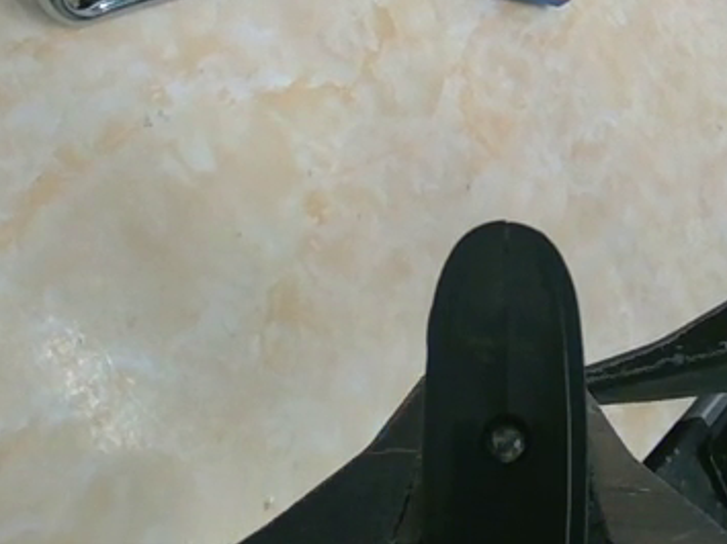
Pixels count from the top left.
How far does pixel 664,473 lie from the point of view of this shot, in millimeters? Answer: 497 mm
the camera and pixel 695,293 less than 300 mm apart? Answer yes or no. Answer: no
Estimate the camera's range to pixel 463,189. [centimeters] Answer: 45.4 cm
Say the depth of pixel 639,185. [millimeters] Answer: 557 mm
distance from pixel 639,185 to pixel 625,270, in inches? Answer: 2.7 in
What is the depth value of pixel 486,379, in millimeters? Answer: 85 mm
